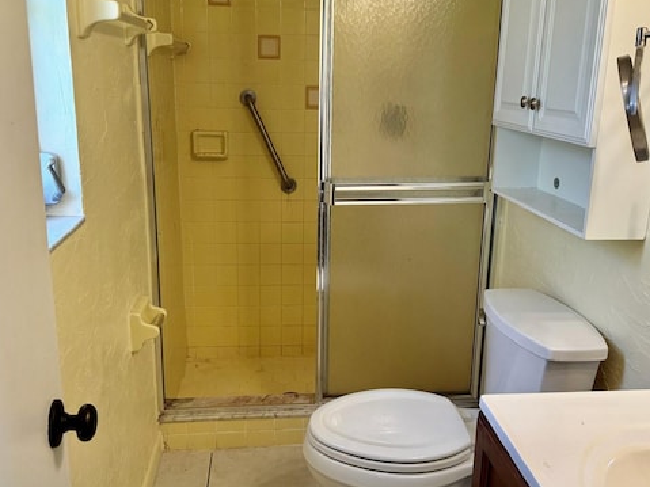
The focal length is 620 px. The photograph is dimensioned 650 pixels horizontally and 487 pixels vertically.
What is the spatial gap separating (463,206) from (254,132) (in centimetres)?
102

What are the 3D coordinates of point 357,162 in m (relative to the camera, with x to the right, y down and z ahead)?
(0.11, -0.28, 2.11)

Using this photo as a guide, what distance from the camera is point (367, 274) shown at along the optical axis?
87.9 inches

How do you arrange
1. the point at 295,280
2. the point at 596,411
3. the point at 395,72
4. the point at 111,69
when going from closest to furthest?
the point at 596,411 → the point at 111,69 → the point at 395,72 → the point at 295,280

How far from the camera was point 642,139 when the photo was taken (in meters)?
1.21

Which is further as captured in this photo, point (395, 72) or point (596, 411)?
point (395, 72)

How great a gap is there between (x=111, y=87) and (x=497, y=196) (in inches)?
52.4

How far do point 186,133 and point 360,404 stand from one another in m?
1.47

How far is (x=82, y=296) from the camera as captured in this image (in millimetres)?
1300

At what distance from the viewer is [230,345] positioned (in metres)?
2.99

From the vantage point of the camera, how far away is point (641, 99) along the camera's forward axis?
134cm

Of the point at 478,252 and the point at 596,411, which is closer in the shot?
the point at 596,411

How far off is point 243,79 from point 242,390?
1332 mm

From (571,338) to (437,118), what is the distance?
2.93 ft

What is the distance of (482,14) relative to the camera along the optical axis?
2.03m

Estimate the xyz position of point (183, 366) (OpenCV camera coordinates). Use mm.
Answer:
(-639, 558, 2798)

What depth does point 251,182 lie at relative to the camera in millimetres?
2799

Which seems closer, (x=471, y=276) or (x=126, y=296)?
(x=126, y=296)

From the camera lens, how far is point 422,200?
218 cm

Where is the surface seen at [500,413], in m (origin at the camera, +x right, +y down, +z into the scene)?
(0.31, 0.30, 1.11)

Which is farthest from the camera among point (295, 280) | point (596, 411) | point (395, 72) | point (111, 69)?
point (295, 280)

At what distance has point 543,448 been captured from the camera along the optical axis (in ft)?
3.34

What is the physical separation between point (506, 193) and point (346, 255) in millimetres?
587
